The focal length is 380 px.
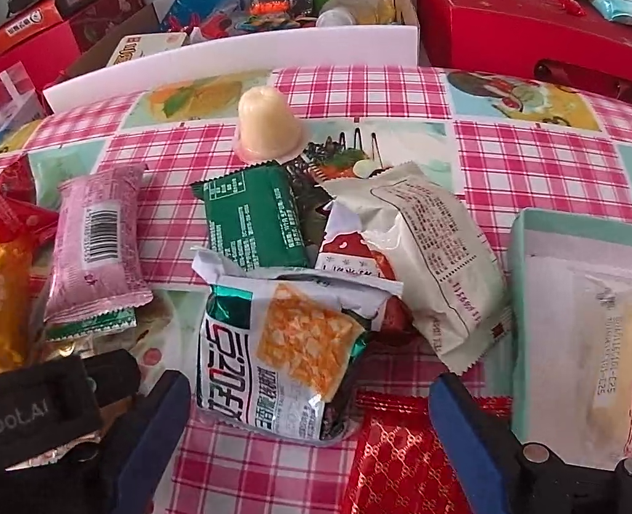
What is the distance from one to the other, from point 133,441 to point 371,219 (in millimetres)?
104

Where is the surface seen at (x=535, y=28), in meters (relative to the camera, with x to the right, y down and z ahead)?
(0.220, -0.231, 0.280)

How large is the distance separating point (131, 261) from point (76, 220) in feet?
0.141

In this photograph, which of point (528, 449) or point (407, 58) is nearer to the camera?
point (528, 449)

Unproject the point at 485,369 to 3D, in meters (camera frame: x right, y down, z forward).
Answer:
(0.072, 0.047, 0.144)

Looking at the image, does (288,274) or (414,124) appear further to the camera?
(414,124)

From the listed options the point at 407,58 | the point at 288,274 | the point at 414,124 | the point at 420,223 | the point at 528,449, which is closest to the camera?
the point at 528,449

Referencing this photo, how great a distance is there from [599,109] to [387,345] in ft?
0.851

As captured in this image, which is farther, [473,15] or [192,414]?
[473,15]

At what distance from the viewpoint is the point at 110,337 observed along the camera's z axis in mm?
170

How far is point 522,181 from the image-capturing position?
0.196 metres

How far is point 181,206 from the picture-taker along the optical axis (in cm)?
21.6

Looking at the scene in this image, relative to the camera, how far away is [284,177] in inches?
7.40

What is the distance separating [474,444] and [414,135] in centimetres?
18.8

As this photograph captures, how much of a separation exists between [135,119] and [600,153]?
349 mm

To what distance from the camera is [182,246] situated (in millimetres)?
200

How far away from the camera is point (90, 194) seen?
184mm

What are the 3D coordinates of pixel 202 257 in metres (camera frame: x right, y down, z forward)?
(-0.038, 0.000, 0.122)

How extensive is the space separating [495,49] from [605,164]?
177 millimetres

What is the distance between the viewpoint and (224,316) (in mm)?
109

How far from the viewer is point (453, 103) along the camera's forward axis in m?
0.232

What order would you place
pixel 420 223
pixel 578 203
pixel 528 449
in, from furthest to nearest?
1. pixel 578 203
2. pixel 420 223
3. pixel 528 449

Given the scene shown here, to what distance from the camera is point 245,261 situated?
0.156 m
